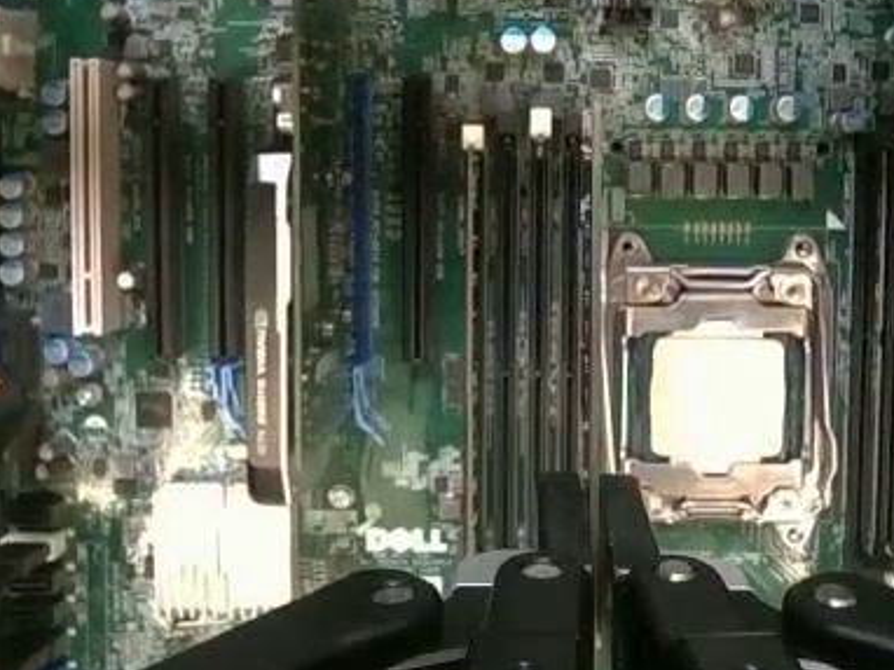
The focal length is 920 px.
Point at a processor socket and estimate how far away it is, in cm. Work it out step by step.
Position in the image: (719, 361)
Opposite edges: (720, 268), (720, 518)
Apparent span = 518 - 268 = 250 px
Actual span ≈ 8.1 cm
Depth = focal length · actual span / apparent span = 920 · 8.1 / 250 = 29.8 cm
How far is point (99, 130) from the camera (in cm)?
28.1
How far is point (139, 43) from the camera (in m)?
0.292
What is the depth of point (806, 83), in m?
0.295
